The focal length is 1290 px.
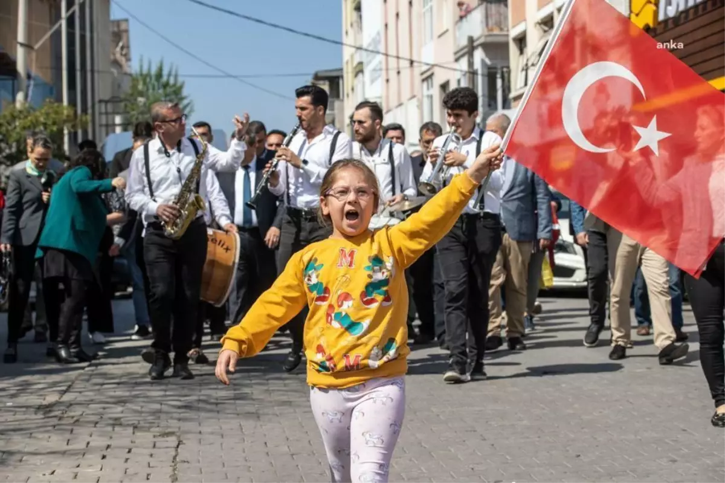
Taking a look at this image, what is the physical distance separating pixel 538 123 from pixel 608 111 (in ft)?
1.17

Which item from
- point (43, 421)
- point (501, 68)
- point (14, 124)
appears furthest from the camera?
point (501, 68)

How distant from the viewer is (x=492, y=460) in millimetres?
6605

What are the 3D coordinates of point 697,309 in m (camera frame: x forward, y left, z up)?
(7.59, -1.97, -0.40)

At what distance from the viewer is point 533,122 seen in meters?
6.16

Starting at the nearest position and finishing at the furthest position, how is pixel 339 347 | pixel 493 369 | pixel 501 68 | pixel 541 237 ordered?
pixel 339 347 < pixel 493 369 < pixel 541 237 < pixel 501 68

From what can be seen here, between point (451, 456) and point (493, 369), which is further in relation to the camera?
point (493, 369)

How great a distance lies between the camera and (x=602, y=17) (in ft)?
20.1

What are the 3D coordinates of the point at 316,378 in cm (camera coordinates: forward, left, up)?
(481, 17, -51)

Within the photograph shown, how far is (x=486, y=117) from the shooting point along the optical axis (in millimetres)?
39469

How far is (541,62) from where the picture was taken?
6.02 metres

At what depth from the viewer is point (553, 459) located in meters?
6.59

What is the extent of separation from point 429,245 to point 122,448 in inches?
116

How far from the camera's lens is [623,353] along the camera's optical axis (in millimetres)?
10672

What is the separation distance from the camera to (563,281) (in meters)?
17.8

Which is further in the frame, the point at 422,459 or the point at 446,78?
the point at 446,78

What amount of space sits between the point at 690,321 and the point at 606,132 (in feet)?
26.4

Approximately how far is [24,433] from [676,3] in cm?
1585

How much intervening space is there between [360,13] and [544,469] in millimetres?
61314

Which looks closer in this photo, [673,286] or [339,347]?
[339,347]

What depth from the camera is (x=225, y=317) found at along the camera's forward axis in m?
13.7

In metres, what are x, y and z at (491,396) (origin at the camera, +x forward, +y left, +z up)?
(8.75, -0.87, -1.05)

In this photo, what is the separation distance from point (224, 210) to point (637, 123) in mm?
4883
